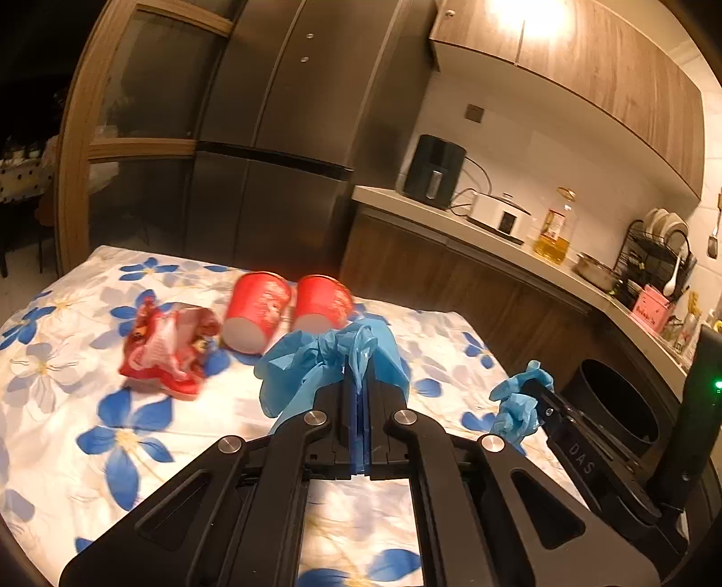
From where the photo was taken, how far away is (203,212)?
977 mm

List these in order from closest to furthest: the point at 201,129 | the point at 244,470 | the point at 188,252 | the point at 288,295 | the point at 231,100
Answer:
the point at 244,470, the point at 288,295, the point at 231,100, the point at 201,129, the point at 188,252

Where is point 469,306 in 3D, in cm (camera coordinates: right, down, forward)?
(37.1, 3.7, 88.2)

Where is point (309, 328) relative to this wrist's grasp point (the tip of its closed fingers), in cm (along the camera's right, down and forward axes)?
(-5.5, 0.2, 17.5)

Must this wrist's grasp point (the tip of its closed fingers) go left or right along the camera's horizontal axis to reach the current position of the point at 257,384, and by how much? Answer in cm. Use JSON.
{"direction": "left", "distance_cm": 9.7}

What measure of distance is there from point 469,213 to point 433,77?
784 millimetres

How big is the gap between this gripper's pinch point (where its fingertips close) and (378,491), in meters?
0.132

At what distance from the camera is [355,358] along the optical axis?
0.366 ft

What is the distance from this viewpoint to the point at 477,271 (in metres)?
0.837

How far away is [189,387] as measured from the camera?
19.6 cm

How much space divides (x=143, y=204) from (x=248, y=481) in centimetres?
129.7

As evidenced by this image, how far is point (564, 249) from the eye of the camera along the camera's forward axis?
97.2 cm

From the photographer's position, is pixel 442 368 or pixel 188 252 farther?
pixel 188 252

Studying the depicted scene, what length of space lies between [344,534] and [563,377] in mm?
1064

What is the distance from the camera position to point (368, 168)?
35.72 inches

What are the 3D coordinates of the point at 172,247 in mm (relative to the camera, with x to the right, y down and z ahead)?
(-921, -239, 1142)

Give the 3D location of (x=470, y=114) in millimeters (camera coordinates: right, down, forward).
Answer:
(557, -904, 1101)

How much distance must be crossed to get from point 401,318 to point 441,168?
2.707ft

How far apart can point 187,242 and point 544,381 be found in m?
1.307

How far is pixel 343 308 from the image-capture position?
0.342 metres

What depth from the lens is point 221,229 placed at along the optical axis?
965 mm

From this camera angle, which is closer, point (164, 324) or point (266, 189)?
point (164, 324)

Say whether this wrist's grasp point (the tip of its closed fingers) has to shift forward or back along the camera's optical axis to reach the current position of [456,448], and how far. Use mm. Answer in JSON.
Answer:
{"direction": "back", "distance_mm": 59}

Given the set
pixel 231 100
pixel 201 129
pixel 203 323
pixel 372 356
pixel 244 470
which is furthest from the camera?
pixel 201 129

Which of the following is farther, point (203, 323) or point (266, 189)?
point (266, 189)

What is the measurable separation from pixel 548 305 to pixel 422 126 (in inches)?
40.58

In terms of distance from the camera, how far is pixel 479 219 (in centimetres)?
102.1
